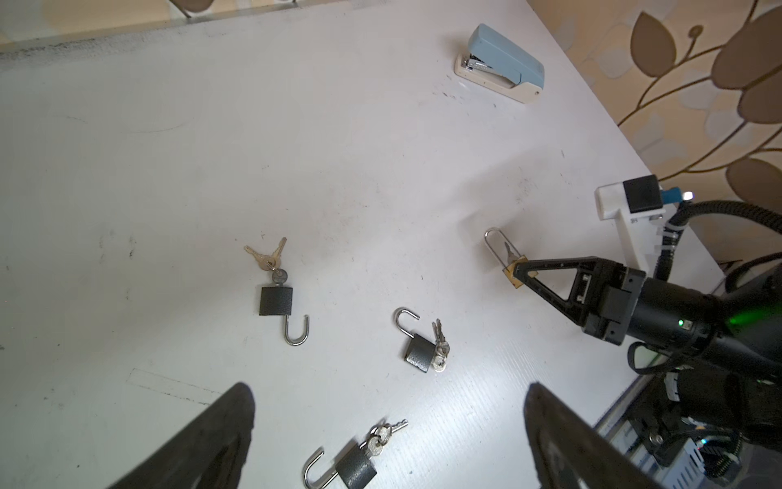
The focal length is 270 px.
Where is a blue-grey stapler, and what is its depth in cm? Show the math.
Location: (498, 65)
Opposite edges: (468, 47), (540, 93)
Apparent span = √((540 − 468)² + (93 − 47)²) = 85 px
Real span ≈ 14.4 cm
Distance = focal length × real span ÷ apparent span = 270 × 14.4 ÷ 85 = 45.7 cm
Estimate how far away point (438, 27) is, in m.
0.496
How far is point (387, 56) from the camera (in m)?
0.446
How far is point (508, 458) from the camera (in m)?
0.311
